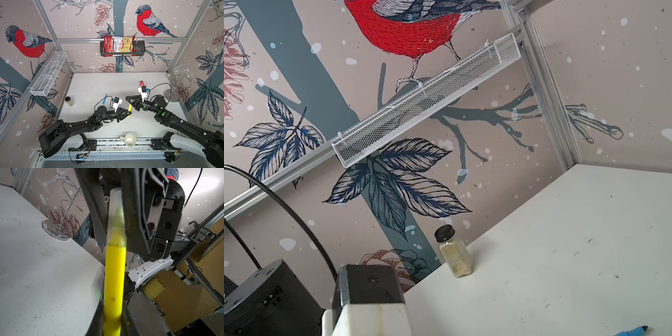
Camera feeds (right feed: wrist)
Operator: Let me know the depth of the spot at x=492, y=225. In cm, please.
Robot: 83.4 centimetres.
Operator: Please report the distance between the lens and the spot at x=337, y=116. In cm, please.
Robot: 66.4 centimetres.
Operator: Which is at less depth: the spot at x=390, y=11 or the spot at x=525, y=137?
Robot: The spot at x=390, y=11.
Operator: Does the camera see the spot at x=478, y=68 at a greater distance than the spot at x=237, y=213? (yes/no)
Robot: Yes.
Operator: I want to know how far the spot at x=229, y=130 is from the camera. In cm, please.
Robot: 58.2 centimetres.
